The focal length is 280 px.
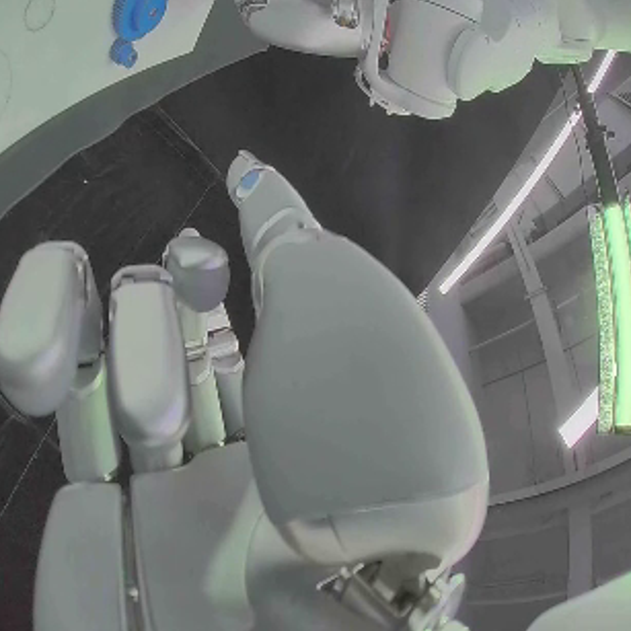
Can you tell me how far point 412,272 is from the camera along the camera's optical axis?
1.304 meters

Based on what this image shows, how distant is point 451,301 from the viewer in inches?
104.42

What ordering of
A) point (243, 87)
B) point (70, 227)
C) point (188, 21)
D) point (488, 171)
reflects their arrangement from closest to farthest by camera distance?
1. point (188, 21)
2. point (70, 227)
3. point (243, 87)
4. point (488, 171)

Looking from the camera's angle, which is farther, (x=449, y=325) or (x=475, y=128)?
(x=449, y=325)

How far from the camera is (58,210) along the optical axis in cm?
49.8

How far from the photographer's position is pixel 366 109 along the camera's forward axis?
0.887 m

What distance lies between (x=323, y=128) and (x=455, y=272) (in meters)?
1.916

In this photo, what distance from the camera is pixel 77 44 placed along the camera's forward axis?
11.6cm

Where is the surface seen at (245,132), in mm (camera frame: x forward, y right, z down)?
(880, -242, -526)

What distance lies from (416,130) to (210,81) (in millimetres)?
780

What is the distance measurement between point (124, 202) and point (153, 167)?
140mm

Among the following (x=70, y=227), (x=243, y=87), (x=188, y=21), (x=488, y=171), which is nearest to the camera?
(x=188, y=21)

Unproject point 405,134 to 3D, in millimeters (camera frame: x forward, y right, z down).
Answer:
(953, 365, -544)

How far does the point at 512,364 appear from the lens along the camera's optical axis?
243.6cm

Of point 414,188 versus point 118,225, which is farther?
point 414,188

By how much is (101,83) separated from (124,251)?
0.574m

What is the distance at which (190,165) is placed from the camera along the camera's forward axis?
2.693 ft

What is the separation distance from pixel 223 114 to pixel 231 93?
6.7cm

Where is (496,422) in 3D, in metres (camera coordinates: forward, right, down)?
(2.443, 1.816, 0.882)

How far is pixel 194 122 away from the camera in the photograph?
32.38 inches

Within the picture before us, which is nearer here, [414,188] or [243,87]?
[243,87]

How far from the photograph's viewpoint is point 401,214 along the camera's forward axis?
1135 millimetres

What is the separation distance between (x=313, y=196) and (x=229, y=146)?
361 millimetres
